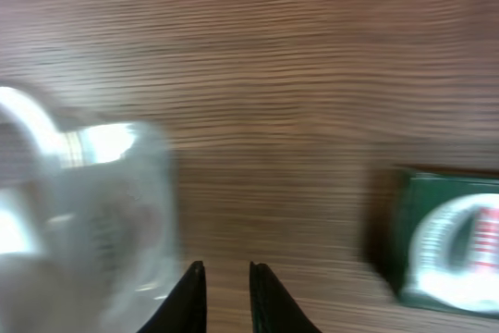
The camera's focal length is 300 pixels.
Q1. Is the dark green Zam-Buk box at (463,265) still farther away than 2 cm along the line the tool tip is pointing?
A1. yes

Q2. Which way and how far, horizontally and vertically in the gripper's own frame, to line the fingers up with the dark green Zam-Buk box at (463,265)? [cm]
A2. Move 10.1 cm to the right and 2.3 cm down.

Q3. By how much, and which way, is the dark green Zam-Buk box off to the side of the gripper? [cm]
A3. My estimate is 10.1 cm to the right.

